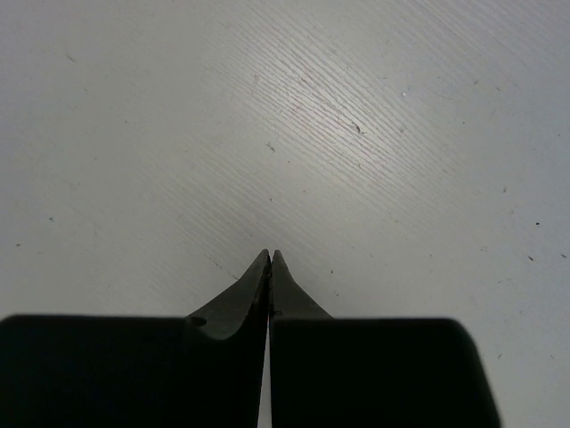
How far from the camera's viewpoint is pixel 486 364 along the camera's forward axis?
0.821ft

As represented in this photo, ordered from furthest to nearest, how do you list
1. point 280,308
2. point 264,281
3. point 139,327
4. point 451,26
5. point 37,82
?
point 37,82, point 451,26, point 264,281, point 280,308, point 139,327

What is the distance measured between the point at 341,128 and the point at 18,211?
0.25 m

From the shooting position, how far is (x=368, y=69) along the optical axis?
0.24m

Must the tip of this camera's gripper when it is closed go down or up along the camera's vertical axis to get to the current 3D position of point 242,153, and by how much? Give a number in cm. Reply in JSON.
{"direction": "up", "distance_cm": 6.3}

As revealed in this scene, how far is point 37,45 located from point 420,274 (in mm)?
325

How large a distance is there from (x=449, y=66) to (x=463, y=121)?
0.04 metres

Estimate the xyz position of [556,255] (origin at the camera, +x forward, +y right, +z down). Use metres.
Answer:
(0.240, 0.188, 0.025)

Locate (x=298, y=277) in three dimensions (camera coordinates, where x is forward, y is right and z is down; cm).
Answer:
(25.5, 1.0, 4.2)

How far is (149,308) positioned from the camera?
26.5 cm

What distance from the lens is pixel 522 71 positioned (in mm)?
230

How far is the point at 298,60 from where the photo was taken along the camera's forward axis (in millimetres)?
241

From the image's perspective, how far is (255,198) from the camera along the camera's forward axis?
9.91 inches

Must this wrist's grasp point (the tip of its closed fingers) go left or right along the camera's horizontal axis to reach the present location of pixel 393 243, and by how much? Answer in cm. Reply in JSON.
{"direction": "right", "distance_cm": 8.3}

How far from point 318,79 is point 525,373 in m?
0.26

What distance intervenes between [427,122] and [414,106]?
0.046 ft

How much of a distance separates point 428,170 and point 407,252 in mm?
59

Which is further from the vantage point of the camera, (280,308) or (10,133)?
(10,133)

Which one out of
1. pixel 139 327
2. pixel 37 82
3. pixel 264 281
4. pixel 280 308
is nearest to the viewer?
pixel 139 327

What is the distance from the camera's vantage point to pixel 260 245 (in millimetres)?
254

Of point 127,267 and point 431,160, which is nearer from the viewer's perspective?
point 431,160

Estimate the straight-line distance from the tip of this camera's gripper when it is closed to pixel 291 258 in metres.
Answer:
0.10

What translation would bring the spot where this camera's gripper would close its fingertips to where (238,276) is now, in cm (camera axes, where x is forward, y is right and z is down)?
(10.8, -2.8, 2.6)

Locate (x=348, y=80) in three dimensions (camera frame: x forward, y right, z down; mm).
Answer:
(240, 44, -96)

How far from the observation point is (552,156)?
0.23 m

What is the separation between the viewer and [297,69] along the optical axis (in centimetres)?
24.2

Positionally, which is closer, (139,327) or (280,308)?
(139,327)
